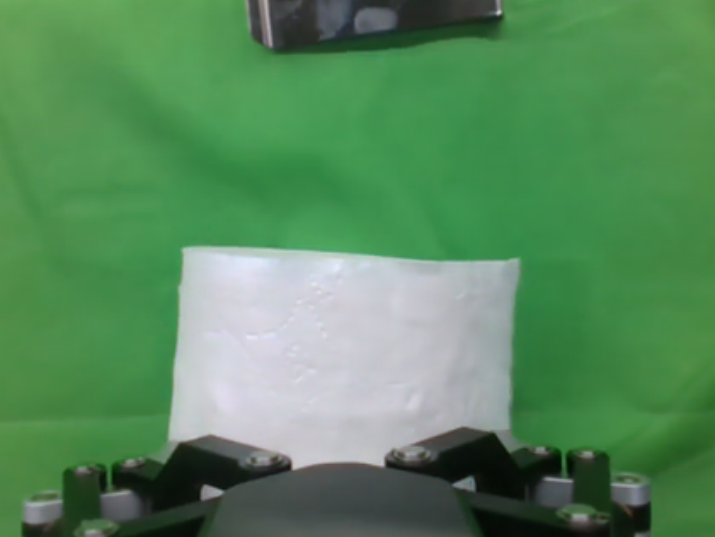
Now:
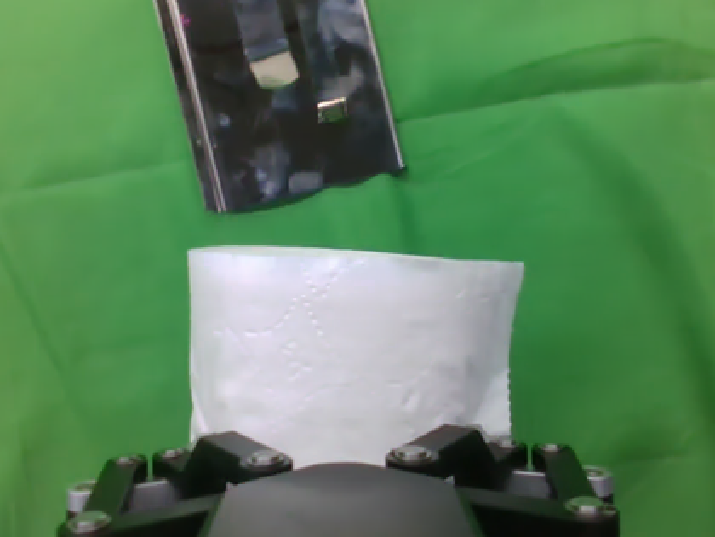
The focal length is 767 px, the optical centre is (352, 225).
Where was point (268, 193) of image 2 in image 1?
[327, 30]
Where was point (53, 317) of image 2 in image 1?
[38, 154]
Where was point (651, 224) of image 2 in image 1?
out of view
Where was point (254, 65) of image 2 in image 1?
out of view
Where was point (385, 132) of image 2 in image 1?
out of view
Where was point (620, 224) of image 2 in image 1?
out of view
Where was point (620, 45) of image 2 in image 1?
out of view
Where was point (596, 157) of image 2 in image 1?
out of view
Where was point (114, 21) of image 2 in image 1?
out of view
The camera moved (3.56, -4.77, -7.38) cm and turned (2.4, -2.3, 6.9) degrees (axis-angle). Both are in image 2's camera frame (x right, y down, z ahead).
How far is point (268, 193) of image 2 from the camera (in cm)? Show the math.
Same point in image 1: (327, 30)
Lens distortion: small
Without the rotation = (327, 30) rotated by (-2.4, 2.3, -6.9) degrees = (337, 66)
Shift in y = 66 - 193 = -127 px
Pixels from centre = 66 - 225 = -159 px
Depth = (focal length * move down - pixels from centre * move ahead) / shift = (767 * (-4.77) - (-159) * (-7.38)) / (-127) = (-3658.59 - 1173.42) / (-127) = -4832.01 / (-127) = 38.0 cm
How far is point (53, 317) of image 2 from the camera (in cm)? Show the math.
Same point in image 1: (38, 154)
Lens distortion: small
Without the rotation = (38, 154) rotated by (-2.4, 2.3, -6.9) degrees = (70, 223)
Shift in y = 223 - 317 = -94 px
Pixels from centre = 223 - 225 = -2 px
Depth = (focal length * move down - pixels from centre * move ahead) / shift = (767 * (-4.77) - (-2) * (-7.38)) / (-94) = (-3658.59 - 14.76) / (-94) = -3673.35 / (-94) = 39.1 cm
